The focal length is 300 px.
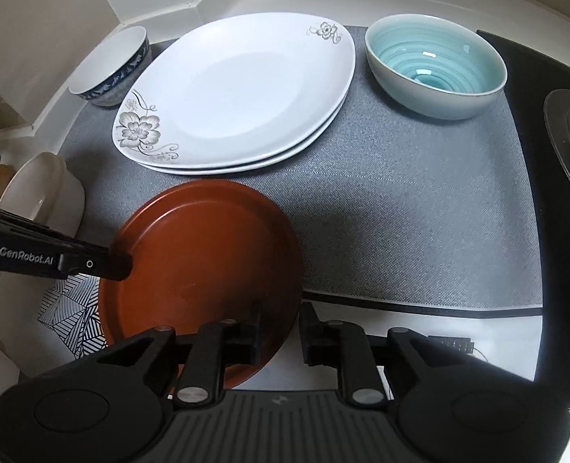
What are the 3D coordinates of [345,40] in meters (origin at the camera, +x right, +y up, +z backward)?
(0.054, 0.169, -0.220)

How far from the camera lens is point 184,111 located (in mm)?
259

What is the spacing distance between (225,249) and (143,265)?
59 millimetres

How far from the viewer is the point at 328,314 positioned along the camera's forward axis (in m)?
0.168

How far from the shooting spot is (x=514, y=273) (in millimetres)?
150

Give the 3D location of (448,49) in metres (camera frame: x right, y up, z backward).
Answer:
(0.154, 0.171, -0.209)

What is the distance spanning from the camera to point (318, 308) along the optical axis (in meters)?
0.171

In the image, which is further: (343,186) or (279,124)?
(279,124)

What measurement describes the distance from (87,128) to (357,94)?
0.320 meters

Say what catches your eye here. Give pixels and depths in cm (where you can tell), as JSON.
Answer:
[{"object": "grey mat", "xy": [391, 217], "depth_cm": 18.3}, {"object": "brown plate", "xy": [206, 257], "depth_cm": 17.5}, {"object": "teal bowl", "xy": [437, 65], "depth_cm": 22.0}, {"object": "blue-rimmed bowl", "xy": [114, 69]}]

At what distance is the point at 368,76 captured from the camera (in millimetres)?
239

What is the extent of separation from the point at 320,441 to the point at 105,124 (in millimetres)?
373

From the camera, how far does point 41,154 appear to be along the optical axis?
23.3 cm

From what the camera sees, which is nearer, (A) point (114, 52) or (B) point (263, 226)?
(B) point (263, 226)

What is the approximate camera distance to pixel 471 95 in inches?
6.32

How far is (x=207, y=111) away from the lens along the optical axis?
0.253 m

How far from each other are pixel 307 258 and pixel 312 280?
1.4cm

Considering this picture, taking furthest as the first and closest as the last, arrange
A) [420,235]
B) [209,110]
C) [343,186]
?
[209,110] > [343,186] > [420,235]
